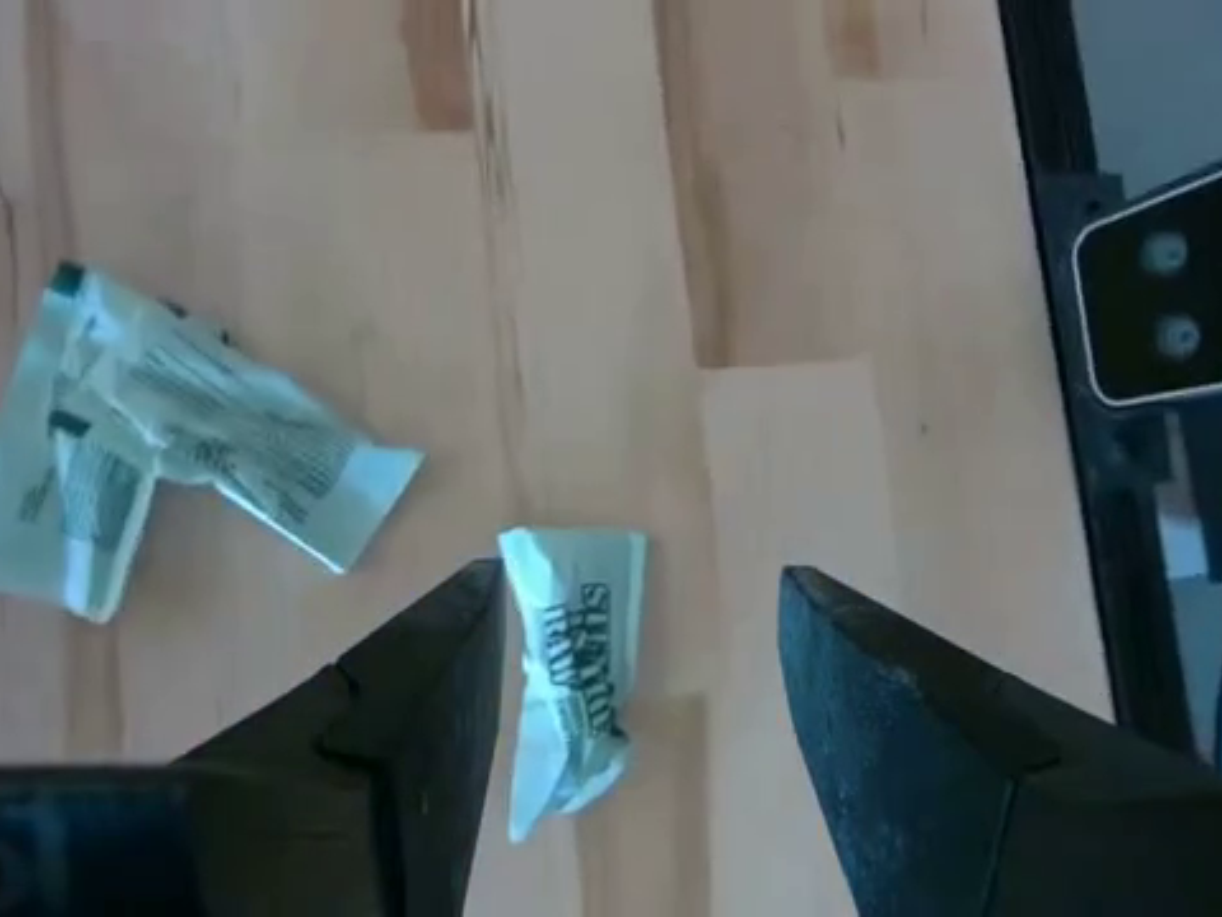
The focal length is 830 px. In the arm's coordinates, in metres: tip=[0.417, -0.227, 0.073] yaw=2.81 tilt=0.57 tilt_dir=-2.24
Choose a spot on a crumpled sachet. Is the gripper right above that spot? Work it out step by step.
Crumpled sachet: pixel (571, 673)
Spot straight below the gripper: (568, 615)
Gap right in the image ≈ 0.000 m
Gap up in the image ≈ -0.012 m
Image right, in the arm's axes = (cos(yaw), sin(yaw)) = (cos(2.81), sin(2.81)) = (-0.946, 0.326)
Image up, in the arm's axes = (-sin(yaw), cos(yaw)) = (-0.326, -0.946)
Move = gap right * image right + gap up * image up = 0.000 * (-0.946, 0.326) + (-0.012) * (-0.326, -0.946) = (0.004, 0.011) m
Target = tip + move = (0.417, -0.227) + (0.004, 0.011) = (0.421, -0.216) m
Distance to move = sqrt(0.004^2 + 0.011^2) = 0.012 m
Lined up (within 0.02 m)? 0.012 < 0.02, so yes
